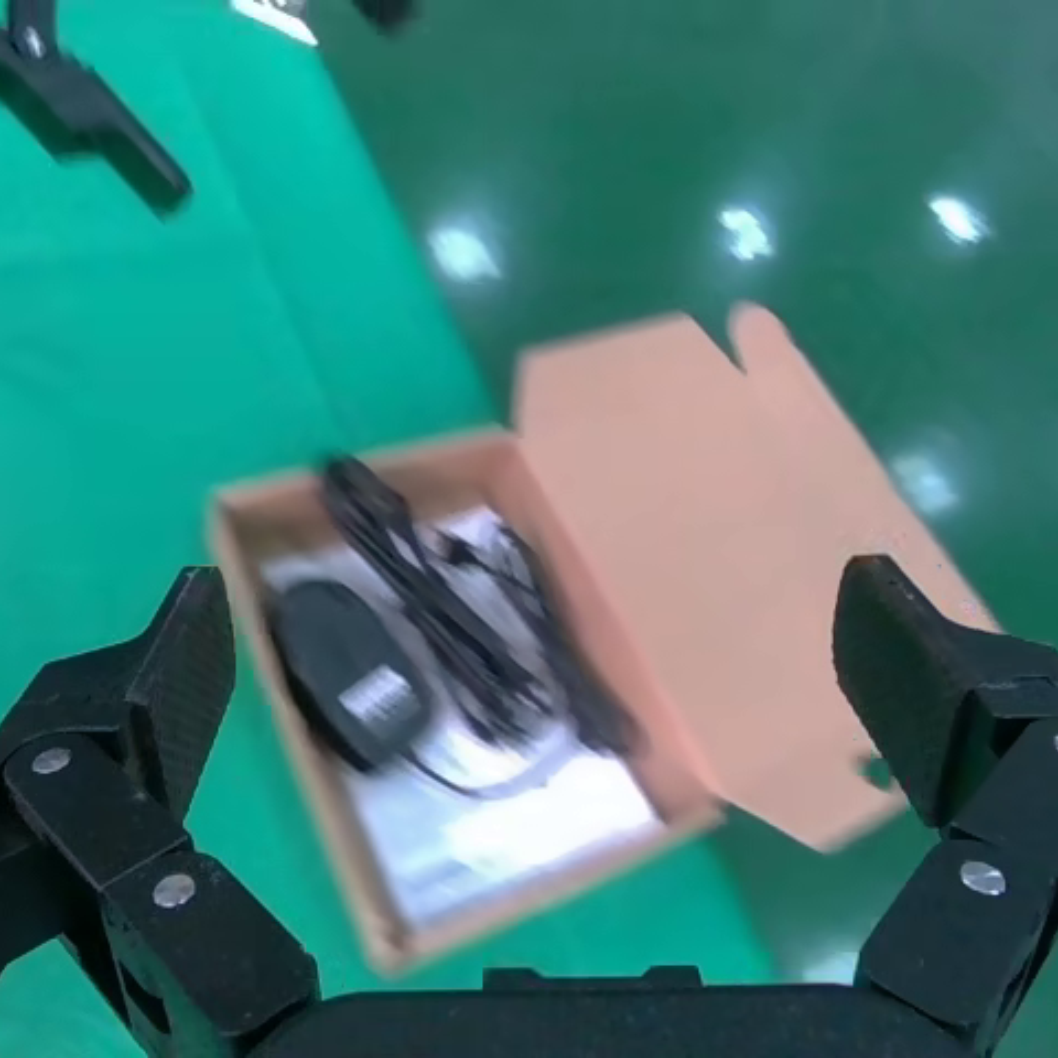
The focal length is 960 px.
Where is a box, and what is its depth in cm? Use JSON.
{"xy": [688, 483], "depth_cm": 56.4}
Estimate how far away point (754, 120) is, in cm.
91.4
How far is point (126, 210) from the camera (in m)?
0.64
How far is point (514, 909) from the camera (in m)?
0.42
